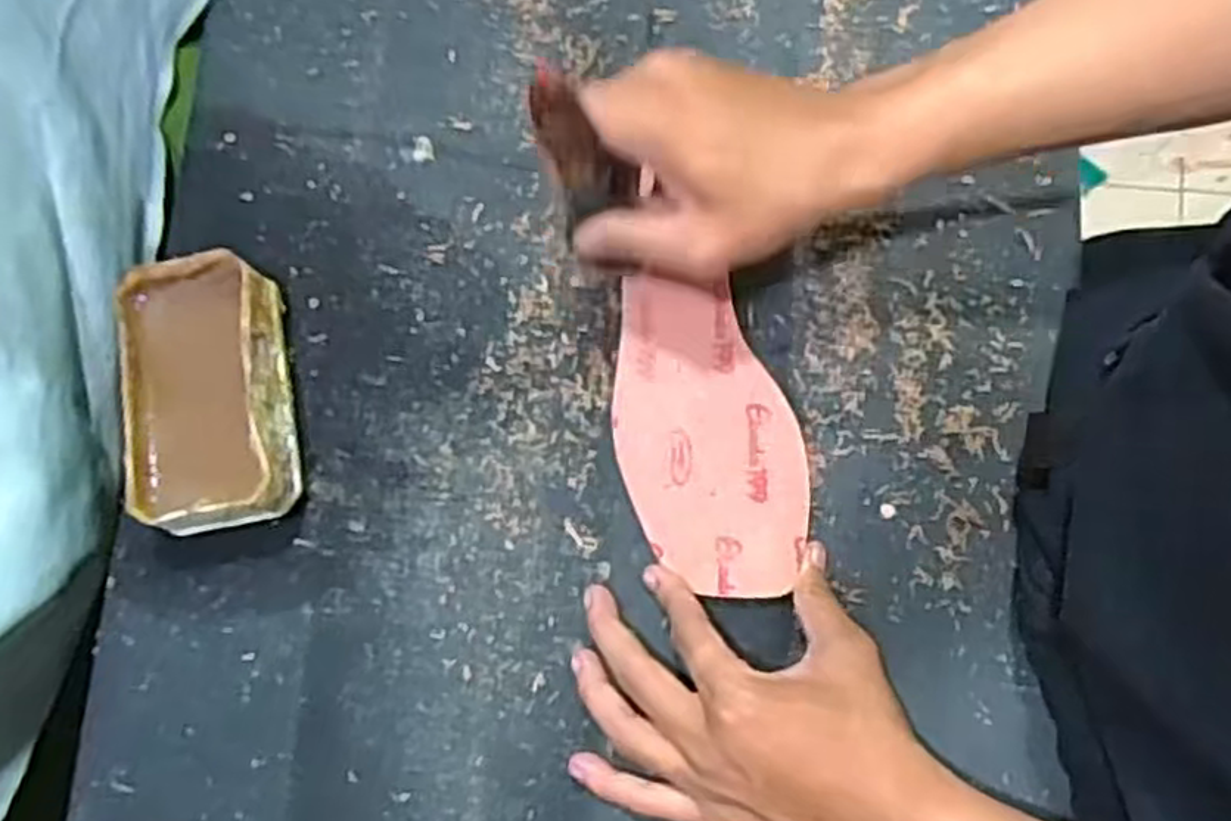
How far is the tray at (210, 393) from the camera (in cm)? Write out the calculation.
Edge pixels: (192, 254), (217, 531)
Actual span: about 13.2 cm
Span in the image = sqrt((217 - 192)^2 + (531 - 254)^2) = 278 px
Focal length: about 1000 px
Distance = focal length * actual span / span in the image = 1000 * 13.2 / 278 = 47.5 cm
